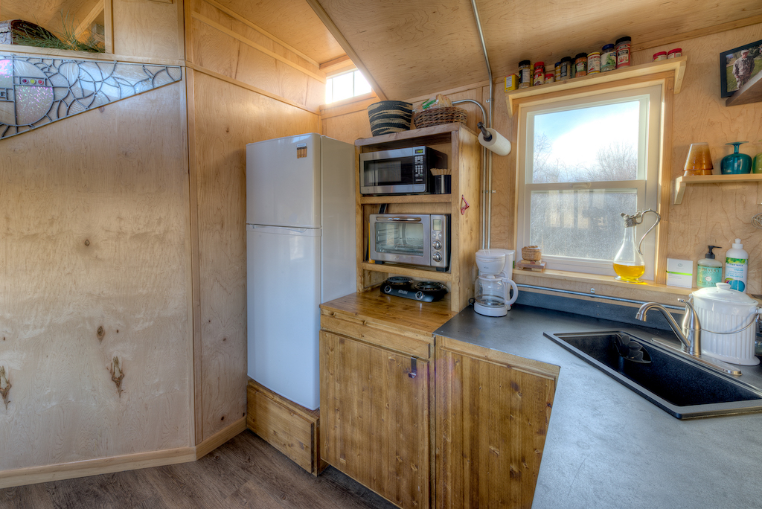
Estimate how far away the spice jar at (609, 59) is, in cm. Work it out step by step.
Opposite edges: (608, 43), (607, 71)
Real size: about 13.2 cm
Size in pixels = sqrt((608 - 607)^2 + (71 - 43)^2) = 28 px
Focal length: about 330 px
Depth = focal length * real size / size in pixels = 330 * 13.2 / 28 = 155.6 cm
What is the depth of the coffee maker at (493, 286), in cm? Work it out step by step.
Opposite edges: (497, 248), (495, 316)
Real size: about 35.6 cm
Size in pixels = sqrt((497 - 495)^2 + (316 - 248)^2) = 68 px
Depth = focal length * real size / size in pixels = 330 * 35.6 / 68 = 172.8 cm
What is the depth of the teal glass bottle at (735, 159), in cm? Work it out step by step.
Opposite edges: (736, 141), (736, 174)
Real size: about 13.6 cm
Size in pixels = 174 - 141 = 33 px
Depth = focal length * real size / size in pixels = 330 * 13.6 / 33 = 136.0 cm
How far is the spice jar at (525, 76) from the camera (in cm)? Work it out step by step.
Opposite edges: (525, 60), (525, 87)
Real size: about 15.1 cm
Size in pixels = 87 - 60 = 27 px
Depth = focal length * real size / size in pixels = 330 * 15.1 / 27 = 184.6 cm
